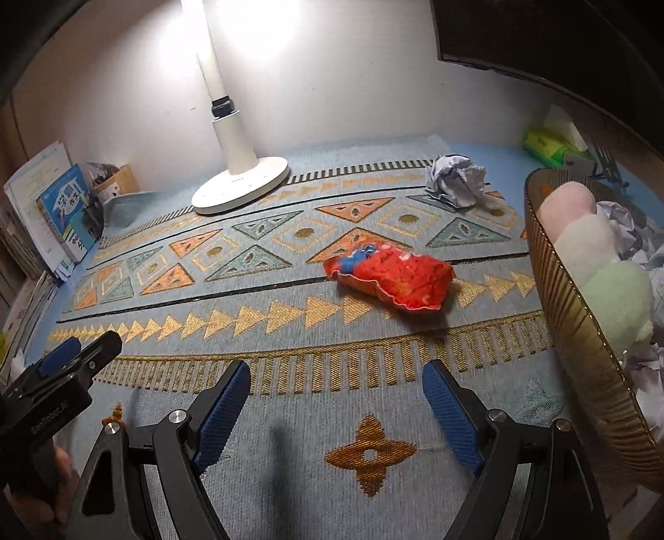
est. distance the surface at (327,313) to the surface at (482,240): 5.8 inches
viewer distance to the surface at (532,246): 3.9 inches
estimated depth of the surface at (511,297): 6.0 inches
